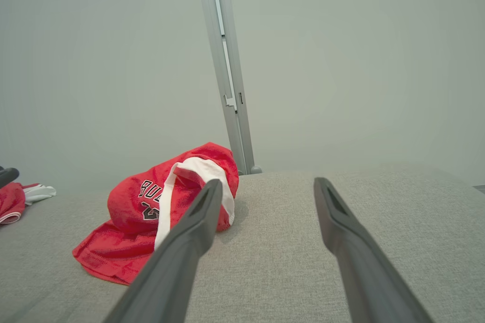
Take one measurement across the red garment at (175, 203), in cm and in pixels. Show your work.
Actual size ≈ 23.4 cm
Edge pixels: (77, 259), (237, 169)
Size in pixels = √((237 - 77)² + (259 - 169)²) = 184 px
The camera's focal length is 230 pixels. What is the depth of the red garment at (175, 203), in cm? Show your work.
Distance from the camera = focal length · actual size / size in pixels = 230 · 23.4 / 184 = 29.2 cm
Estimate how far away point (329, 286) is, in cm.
23.5
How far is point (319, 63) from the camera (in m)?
0.69
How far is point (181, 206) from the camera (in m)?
0.28
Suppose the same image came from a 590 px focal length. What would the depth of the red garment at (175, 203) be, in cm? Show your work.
Distance from the camera = focal length · actual size / size in pixels = 590 · 23.4 / 184 = 75.0 cm
